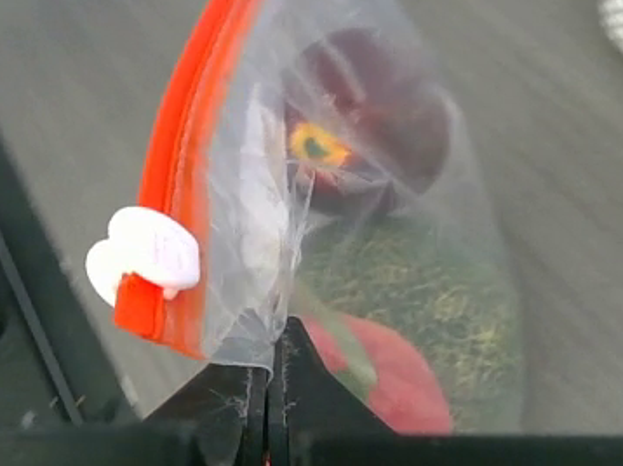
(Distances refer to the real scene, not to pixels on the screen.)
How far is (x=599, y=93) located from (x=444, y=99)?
0.301ft

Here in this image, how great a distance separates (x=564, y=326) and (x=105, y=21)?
41.0cm

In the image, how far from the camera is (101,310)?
42.6 cm

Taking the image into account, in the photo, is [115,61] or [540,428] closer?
[540,428]

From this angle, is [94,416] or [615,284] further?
[94,416]

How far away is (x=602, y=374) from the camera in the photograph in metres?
0.344

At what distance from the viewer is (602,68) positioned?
1.385 feet

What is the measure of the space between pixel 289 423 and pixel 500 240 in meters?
0.319

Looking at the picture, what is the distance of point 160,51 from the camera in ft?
1.678

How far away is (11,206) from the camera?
482 millimetres

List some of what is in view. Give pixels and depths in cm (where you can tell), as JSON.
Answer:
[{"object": "pinkish-red fruit", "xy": [397, 374]}, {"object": "dark red fruit", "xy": [361, 129]}, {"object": "white slider", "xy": [145, 259], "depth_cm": 10.1}, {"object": "bumpy green ball", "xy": [422, 287]}]

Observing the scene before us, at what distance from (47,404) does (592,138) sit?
0.358 metres

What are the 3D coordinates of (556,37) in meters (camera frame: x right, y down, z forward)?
(0.155, -0.124, 0.440)

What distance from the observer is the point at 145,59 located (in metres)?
0.512

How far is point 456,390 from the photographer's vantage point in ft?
1.076

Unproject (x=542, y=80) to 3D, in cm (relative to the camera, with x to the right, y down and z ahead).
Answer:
(14.2, -9.4, 42.8)

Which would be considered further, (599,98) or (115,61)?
(115,61)

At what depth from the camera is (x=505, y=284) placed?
0.368m
